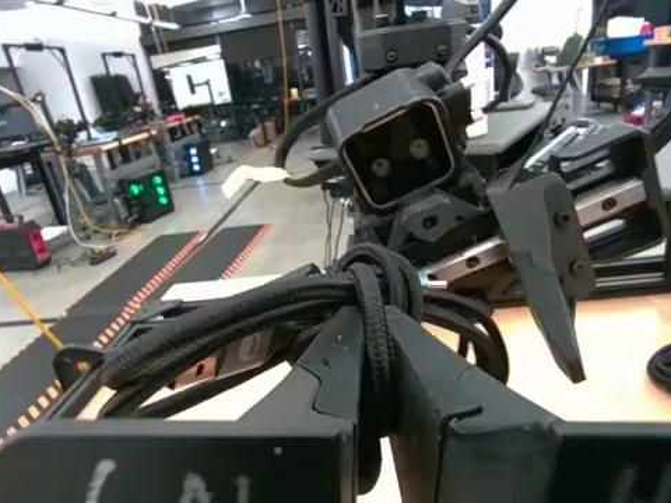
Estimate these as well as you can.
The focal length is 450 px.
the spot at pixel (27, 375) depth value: 211.5 cm.
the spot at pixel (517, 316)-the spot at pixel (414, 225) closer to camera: The spot at pixel (414, 225).
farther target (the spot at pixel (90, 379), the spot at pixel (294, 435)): The spot at pixel (90, 379).
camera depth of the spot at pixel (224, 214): 420.5 cm.
